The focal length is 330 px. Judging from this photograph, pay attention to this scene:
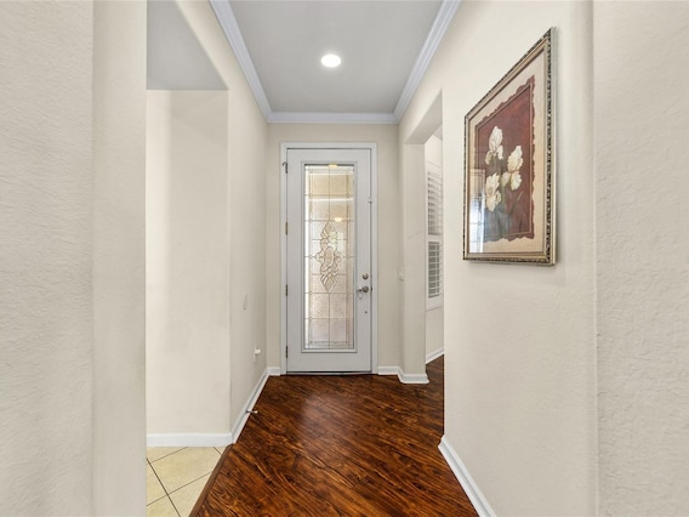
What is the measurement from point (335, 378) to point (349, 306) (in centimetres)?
71

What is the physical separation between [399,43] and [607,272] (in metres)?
2.04

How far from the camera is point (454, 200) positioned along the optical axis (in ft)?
5.94

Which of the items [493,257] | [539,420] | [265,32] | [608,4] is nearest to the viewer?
[608,4]

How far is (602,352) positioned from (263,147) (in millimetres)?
2990

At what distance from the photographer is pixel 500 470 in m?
1.35

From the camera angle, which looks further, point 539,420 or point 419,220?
point 419,220

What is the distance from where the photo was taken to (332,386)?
2962 mm

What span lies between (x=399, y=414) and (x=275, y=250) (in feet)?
6.07

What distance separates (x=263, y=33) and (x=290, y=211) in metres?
1.54

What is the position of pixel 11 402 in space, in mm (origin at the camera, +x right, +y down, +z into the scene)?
(-607, 262, 588)

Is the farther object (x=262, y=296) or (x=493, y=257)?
(x=262, y=296)

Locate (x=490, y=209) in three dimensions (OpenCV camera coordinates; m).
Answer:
(0.63, -0.21, 1.41)

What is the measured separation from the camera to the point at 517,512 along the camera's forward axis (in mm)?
1228

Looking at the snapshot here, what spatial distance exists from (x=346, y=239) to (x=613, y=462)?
2.76 m

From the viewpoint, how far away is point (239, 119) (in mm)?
2246

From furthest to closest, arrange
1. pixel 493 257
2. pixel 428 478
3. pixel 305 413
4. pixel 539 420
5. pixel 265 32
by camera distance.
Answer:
pixel 305 413
pixel 265 32
pixel 428 478
pixel 493 257
pixel 539 420

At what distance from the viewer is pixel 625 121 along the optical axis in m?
0.68

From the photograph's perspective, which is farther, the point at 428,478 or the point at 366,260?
the point at 366,260

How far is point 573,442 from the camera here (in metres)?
0.96

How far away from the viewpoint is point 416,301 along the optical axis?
3.07 metres

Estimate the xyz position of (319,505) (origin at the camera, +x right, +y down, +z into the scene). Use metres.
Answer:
(-0.12, 1.17, 1.54)

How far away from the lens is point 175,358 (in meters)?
2.03
